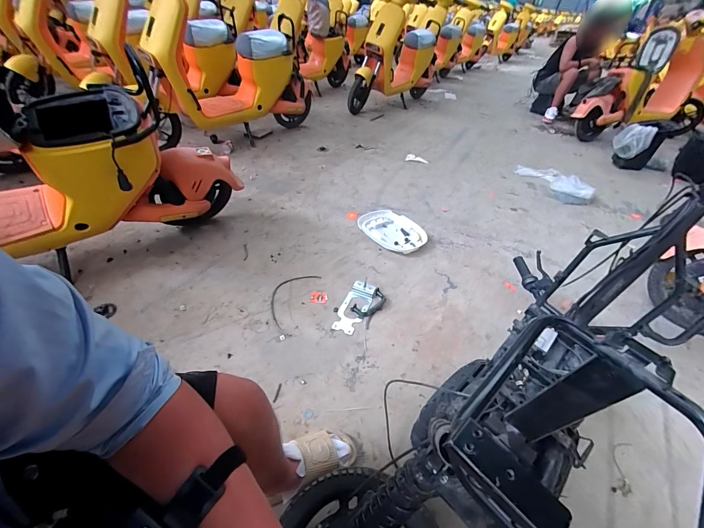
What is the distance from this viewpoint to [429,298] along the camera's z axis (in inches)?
52.56

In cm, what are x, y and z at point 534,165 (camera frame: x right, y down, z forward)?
(143.5, -77.4, 251.0)

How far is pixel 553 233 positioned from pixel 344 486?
1710 mm

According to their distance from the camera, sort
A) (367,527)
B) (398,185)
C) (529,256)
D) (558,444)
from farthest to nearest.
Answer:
(398,185), (529,256), (558,444), (367,527)

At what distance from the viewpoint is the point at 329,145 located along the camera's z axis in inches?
99.02

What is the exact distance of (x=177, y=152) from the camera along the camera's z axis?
1.235 meters

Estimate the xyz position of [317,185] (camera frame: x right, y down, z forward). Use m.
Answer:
(-0.217, -0.484, 1.980)

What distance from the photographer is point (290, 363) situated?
105.1cm

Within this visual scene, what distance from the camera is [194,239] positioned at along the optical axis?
1492mm

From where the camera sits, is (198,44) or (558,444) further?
(198,44)

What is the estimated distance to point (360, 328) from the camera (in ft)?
3.899

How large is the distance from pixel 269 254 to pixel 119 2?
166.3cm

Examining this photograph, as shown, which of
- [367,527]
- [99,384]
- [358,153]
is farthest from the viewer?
[358,153]

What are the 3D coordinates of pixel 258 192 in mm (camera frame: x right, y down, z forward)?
(-540, -414, 1852)

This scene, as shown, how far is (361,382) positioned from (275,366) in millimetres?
286

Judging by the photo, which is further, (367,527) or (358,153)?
(358,153)

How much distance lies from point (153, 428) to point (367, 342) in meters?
0.873

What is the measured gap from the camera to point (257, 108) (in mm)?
2257

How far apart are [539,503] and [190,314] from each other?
1175 millimetres

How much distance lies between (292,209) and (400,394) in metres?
1.127

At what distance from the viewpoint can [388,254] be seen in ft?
4.993

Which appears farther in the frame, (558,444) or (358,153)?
(358,153)

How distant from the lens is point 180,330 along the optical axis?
44.02 inches
